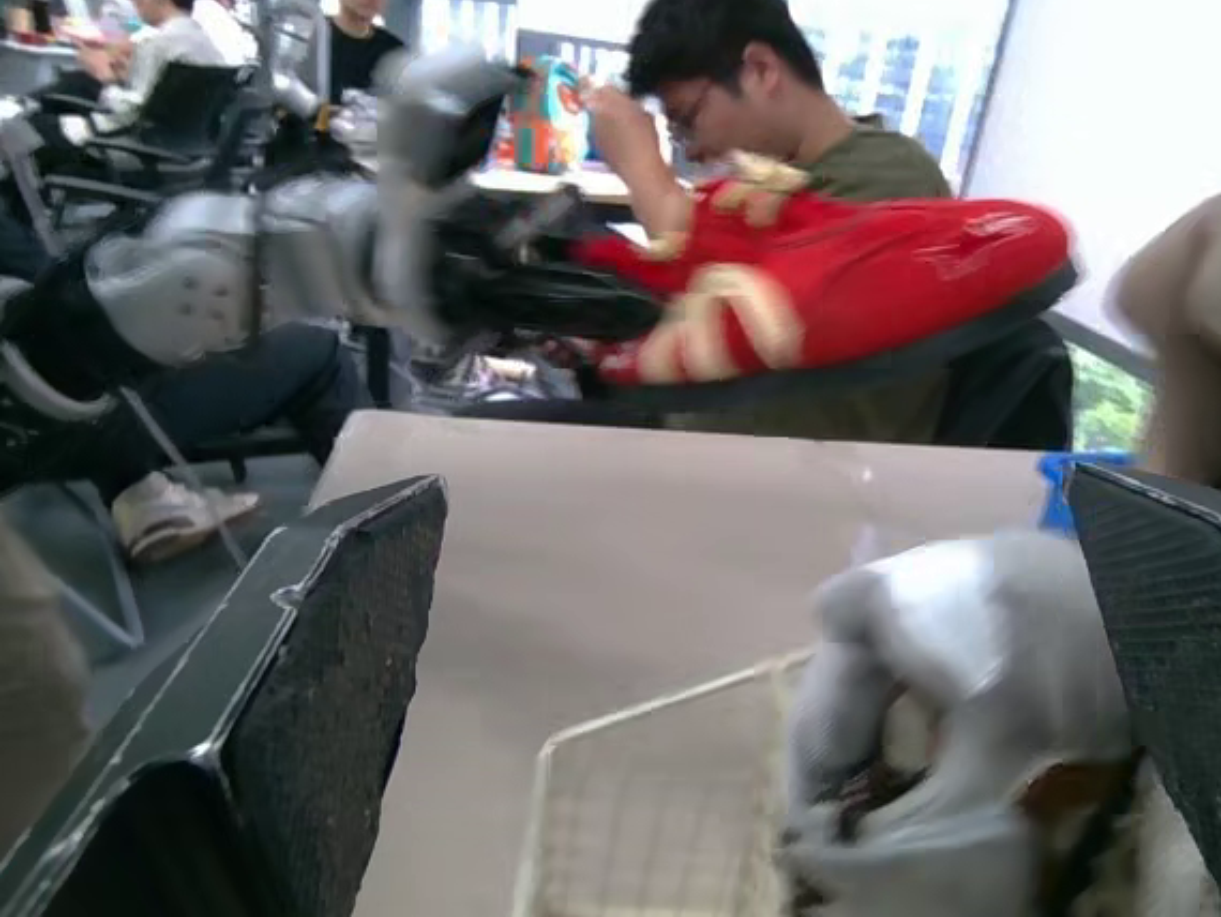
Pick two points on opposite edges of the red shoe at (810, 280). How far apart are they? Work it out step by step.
True size ≈ 13.6 cm
Endpoints: (668, 303), (1068, 241)
Size in the image = √((1068 − 668)² + (303 − 241)²) = 405 px
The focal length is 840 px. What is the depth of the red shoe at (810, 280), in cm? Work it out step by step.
Depth = focal length × true size / size in the image = 840 × 13.6 / 405 = 28.2 cm
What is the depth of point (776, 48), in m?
1.015
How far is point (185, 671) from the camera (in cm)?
6.1
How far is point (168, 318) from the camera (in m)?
0.364
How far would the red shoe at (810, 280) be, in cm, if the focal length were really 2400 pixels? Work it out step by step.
Depth = focal length × true size / size in the image = 2400 × 13.6 / 405 = 80.6 cm
